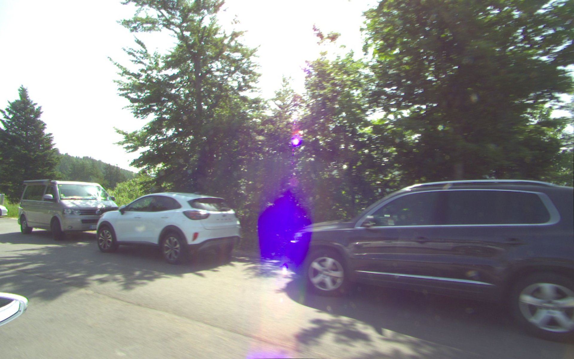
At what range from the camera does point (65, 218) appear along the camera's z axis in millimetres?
9446

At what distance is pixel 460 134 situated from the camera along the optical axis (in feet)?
23.0

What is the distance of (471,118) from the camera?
6.22m

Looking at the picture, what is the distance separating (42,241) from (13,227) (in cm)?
595

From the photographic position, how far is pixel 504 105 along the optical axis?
6220mm

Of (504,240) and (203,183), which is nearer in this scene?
(504,240)

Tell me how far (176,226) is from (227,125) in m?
3.97

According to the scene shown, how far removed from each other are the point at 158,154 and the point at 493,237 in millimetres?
10794

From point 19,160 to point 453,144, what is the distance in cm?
3659

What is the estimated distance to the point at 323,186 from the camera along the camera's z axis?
761cm

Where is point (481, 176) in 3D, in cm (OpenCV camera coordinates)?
(488, -22, 737)

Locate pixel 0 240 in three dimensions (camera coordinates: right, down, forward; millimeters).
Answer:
(-9008, 1671, 9226)

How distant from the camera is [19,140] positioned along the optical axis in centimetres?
2859

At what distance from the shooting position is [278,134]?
10641 mm

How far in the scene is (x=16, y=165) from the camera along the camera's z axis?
93.6ft

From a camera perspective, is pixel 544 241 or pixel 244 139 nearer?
pixel 544 241

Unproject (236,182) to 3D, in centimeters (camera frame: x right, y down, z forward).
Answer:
(-193, -11, 1127)

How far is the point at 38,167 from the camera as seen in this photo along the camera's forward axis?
28942 mm

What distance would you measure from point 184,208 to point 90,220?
5665 mm

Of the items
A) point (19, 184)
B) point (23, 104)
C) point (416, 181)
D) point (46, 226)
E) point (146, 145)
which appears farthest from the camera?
point (23, 104)

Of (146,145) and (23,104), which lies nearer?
(146,145)

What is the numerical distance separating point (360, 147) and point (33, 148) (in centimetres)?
3806

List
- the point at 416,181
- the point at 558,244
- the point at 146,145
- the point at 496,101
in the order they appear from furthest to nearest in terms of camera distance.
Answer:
the point at 146,145
the point at 416,181
the point at 496,101
the point at 558,244
